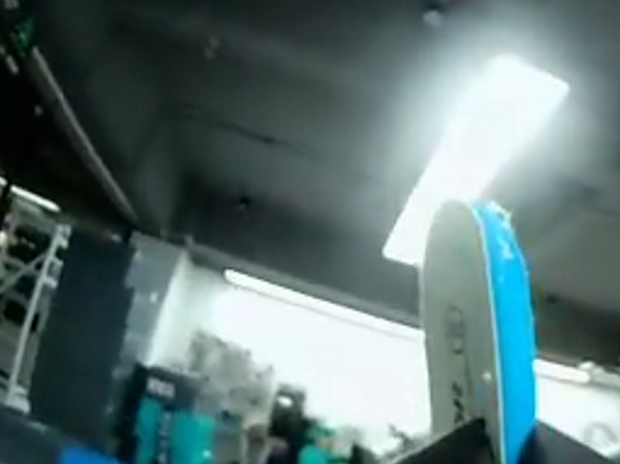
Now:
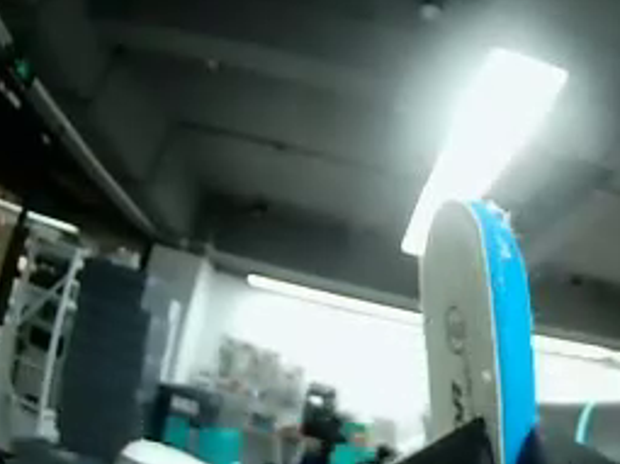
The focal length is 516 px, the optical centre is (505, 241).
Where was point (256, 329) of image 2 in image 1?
[229, 325]
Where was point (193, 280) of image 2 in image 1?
[171, 270]
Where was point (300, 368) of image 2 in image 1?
[270, 367]
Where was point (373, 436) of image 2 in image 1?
[340, 441]
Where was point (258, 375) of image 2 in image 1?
[228, 372]
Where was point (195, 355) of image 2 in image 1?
[168, 345]
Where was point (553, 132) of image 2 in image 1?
[543, 147]
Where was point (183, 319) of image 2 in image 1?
[160, 306]
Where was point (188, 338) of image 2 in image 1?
[162, 327]
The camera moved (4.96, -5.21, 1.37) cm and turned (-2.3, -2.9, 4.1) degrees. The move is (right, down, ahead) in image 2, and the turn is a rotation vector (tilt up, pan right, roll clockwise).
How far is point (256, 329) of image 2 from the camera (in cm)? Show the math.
In image 1: (229, 325)
Lens distortion: too large to triangulate
Estimated depth ≈ 441.1 cm
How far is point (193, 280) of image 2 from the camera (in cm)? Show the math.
In image 1: (171, 270)
Lens distortion: too large to triangulate
Estimated depth ≈ 418.1 cm
